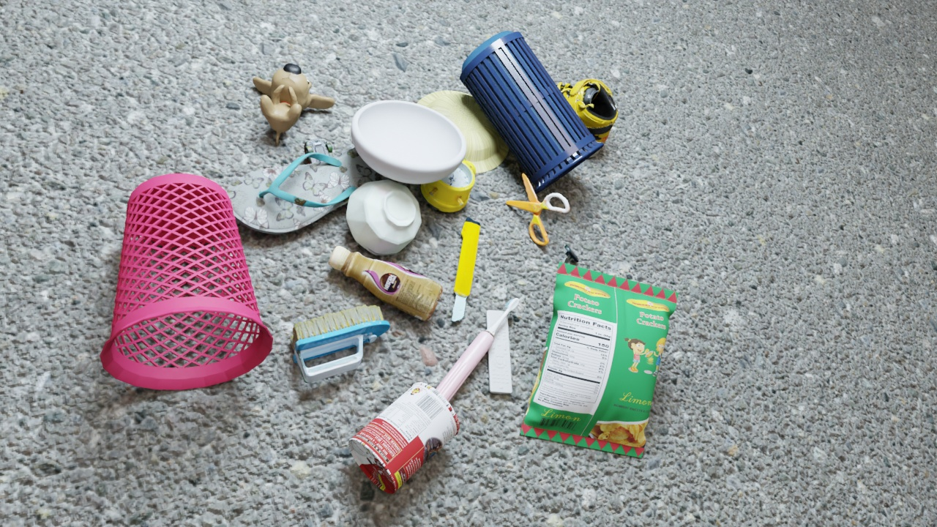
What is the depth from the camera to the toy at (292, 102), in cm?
105.3
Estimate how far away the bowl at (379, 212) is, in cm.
100.5
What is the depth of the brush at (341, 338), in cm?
90.9
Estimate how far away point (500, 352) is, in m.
0.995
